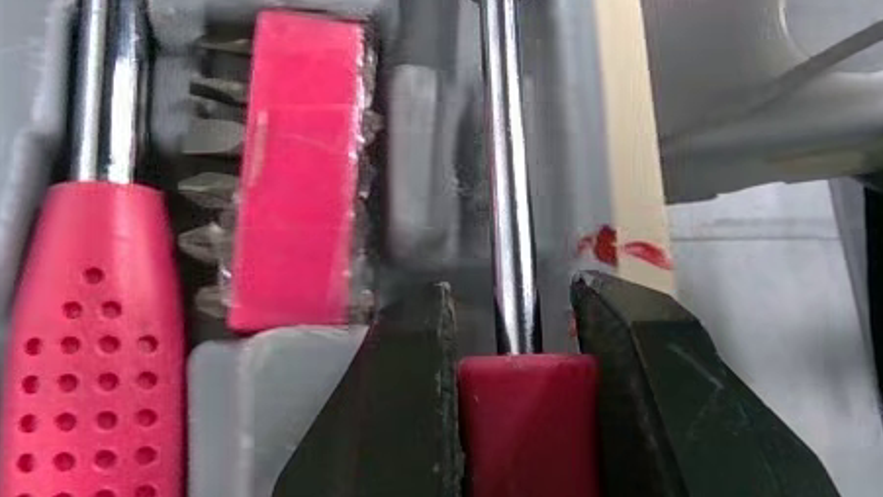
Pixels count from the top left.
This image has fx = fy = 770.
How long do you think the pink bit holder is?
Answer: 4.5 centimeters
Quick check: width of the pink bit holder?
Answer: 1.6 centimeters
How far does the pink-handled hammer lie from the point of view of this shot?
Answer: 9.8 centimeters
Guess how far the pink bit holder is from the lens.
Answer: 10.7 centimeters
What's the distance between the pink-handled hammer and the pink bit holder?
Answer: 3.4 centimeters
